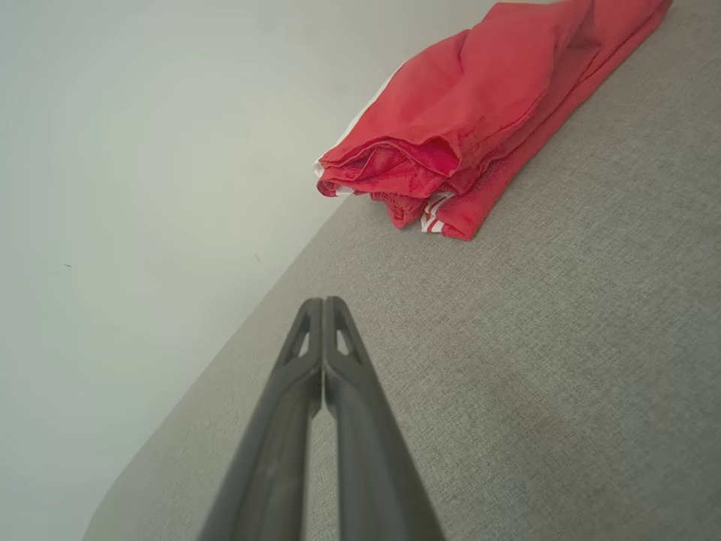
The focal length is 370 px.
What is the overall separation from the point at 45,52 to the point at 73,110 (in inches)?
2.92

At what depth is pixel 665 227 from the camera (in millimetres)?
181

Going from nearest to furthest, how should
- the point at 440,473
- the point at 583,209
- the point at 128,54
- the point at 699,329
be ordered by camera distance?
the point at 699,329
the point at 440,473
the point at 583,209
the point at 128,54

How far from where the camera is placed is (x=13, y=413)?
0.63 m

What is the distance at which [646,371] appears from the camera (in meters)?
0.15

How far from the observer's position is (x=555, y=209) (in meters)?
0.23

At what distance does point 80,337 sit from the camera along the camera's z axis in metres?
0.61

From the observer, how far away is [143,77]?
0.50m

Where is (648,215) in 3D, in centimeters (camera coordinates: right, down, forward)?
(14.3, -2.7, 19.1)

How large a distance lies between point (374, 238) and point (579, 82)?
8.05 inches

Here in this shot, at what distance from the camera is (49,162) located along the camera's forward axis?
1.683 ft

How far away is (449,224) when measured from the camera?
27.6cm

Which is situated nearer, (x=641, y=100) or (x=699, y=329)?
(x=699, y=329)

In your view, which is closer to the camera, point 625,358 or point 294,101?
point 625,358

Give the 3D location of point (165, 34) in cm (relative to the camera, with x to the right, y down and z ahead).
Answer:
(-26.2, -31.7, 49.3)

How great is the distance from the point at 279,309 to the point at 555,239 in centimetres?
32.5

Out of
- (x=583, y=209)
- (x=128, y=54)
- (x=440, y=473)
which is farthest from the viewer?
(x=128, y=54)

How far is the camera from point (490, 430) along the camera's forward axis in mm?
177

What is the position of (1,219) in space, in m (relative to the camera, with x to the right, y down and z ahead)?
(-0.554, -0.080, 0.523)

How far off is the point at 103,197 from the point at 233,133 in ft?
0.74

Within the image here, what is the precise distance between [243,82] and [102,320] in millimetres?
463

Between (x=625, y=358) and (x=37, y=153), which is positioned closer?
(x=625, y=358)

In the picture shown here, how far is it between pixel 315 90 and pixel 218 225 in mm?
255
